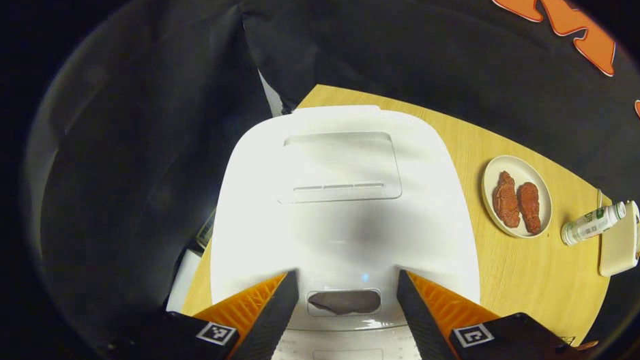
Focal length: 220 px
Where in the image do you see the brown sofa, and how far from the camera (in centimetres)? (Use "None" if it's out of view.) None
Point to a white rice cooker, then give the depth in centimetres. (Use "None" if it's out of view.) [341, 217], 17.2 cm
